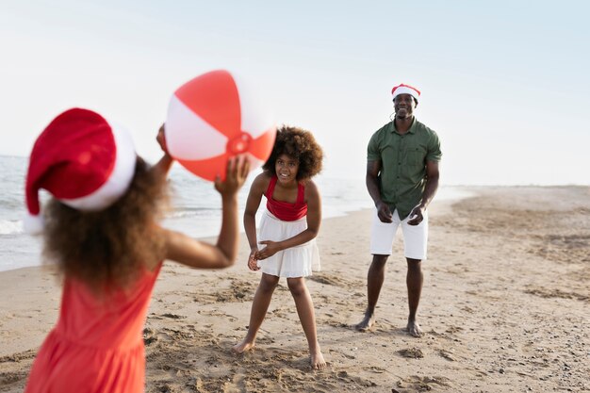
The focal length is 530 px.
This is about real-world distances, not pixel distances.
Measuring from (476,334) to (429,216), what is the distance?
12.0 metres

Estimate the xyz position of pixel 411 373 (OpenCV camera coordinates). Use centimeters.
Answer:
(91, 139, 411)

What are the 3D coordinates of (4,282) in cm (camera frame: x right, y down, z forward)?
(-335, 99, 606)

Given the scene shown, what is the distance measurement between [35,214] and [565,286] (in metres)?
7.35

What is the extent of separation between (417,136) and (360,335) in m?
1.99

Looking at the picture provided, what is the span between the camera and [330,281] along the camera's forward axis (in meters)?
6.92

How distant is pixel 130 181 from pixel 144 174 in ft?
0.24

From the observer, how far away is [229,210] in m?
2.01

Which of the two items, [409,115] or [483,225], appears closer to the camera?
[409,115]

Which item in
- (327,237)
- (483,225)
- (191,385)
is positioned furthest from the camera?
(483,225)

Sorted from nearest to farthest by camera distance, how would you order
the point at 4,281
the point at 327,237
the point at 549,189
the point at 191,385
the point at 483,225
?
1. the point at 191,385
2. the point at 4,281
3. the point at 327,237
4. the point at 483,225
5. the point at 549,189

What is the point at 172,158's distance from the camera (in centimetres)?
221

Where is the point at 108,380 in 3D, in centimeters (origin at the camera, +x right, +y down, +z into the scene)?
(-65, 65, 185)

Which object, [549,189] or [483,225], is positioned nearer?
[483,225]

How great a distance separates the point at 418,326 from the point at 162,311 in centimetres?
254

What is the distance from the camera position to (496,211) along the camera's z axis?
1959cm

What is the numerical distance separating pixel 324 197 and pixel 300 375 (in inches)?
806

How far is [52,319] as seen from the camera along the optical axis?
4832 millimetres

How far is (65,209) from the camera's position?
1.75 meters

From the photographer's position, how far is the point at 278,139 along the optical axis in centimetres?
398

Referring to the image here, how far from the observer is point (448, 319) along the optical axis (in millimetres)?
5625

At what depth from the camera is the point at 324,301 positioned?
6004mm

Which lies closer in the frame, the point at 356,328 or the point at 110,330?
the point at 110,330
